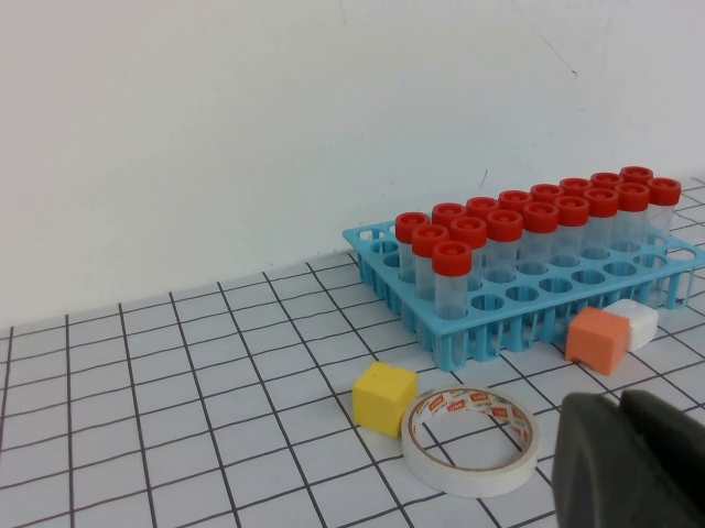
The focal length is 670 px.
Teleop here, how wide is the cap @ column 452, row 253 so I can set the jaws? (Unit: millimeters) Format: JSON
Answer:
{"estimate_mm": 28}
From this photo, how wide is the yellow cube? (Unit: millimeters) Format: JSON
Answer:
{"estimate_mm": 40}
Estimate, in the real 3D scene, the distance from the yellow cube @ column 382, row 393 to the cap @ column 452, row 253. (Unit: millimeters) Format: JSON
Answer:
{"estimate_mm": 120}
